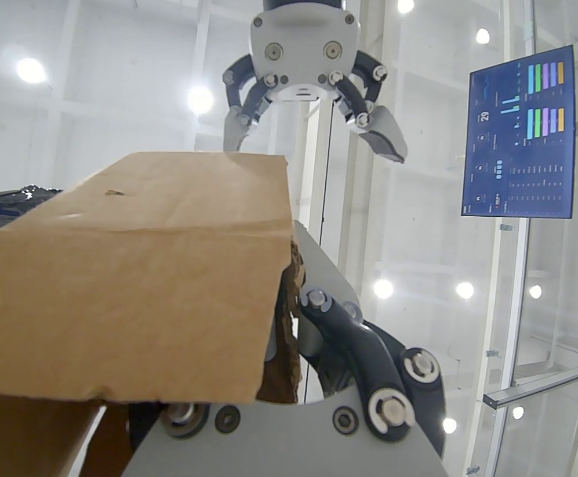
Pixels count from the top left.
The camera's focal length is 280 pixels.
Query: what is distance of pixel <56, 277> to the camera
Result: Its depth is about 61 mm.
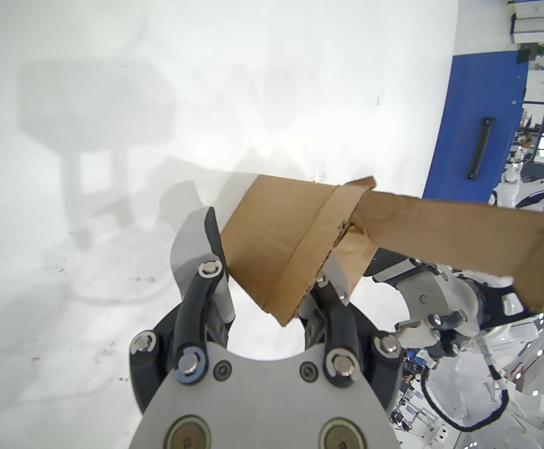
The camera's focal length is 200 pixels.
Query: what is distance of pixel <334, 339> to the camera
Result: Its depth is about 66 mm.
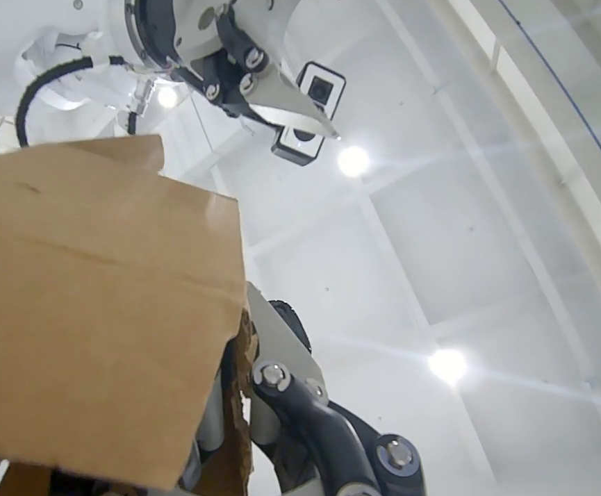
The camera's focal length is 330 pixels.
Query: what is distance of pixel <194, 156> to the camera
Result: Its depth is about 6869 mm.
